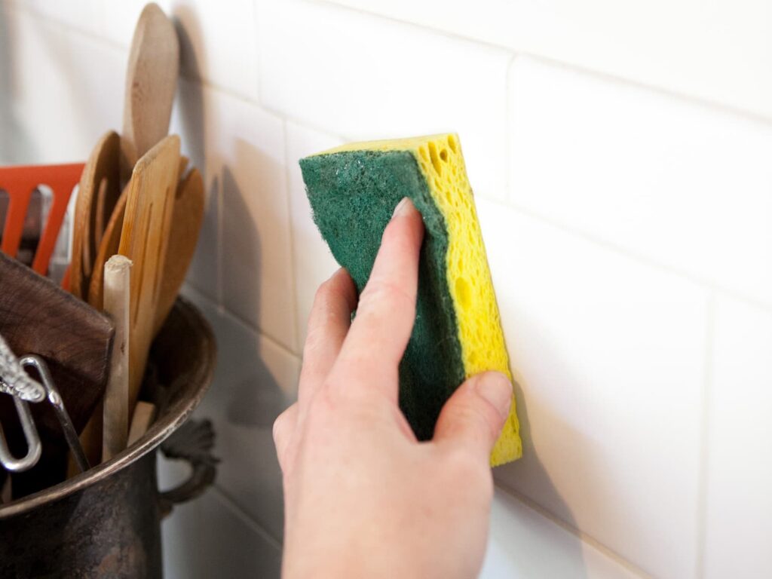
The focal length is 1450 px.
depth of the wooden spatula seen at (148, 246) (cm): 63.7
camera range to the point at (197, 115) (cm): 71.2
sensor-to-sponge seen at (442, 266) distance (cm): 52.1
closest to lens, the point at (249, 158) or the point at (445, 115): point at (445, 115)
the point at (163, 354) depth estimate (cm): 71.3
